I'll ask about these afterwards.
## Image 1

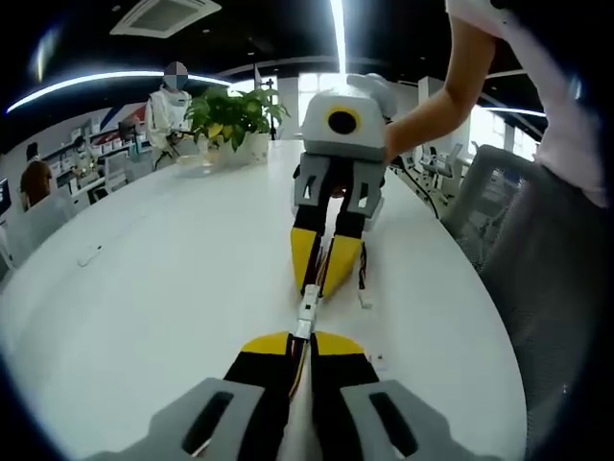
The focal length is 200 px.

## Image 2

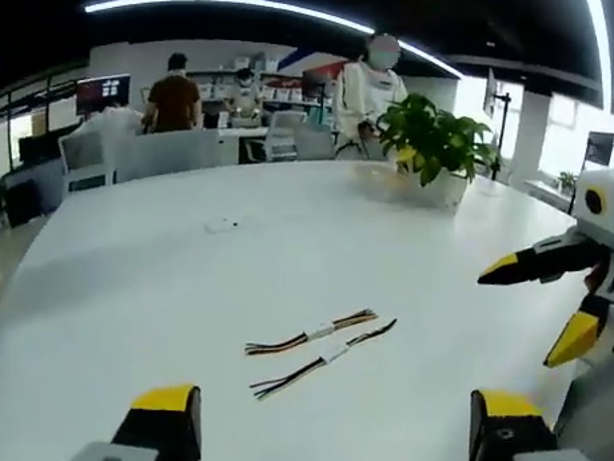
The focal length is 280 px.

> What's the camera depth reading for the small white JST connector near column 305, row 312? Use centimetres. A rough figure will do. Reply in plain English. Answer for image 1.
The small white JST connector near column 305, row 312 sits about 14 cm away.
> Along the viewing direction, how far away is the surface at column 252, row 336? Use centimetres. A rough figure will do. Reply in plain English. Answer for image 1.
14 cm.
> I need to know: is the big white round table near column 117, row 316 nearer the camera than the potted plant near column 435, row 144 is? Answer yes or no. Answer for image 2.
Yes
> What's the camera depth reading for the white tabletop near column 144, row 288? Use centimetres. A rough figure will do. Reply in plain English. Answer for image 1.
Roughly 17 cm.
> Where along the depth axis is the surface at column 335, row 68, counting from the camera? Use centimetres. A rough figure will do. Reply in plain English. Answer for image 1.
That's 374 cm.
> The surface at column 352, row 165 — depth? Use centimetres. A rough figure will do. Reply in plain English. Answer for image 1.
About 19 cm.
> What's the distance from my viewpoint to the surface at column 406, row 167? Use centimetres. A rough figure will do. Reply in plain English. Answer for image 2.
It's 79 cm away.
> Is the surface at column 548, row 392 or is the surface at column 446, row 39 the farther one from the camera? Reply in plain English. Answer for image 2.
The more distant is the surface at column 446, row 39.
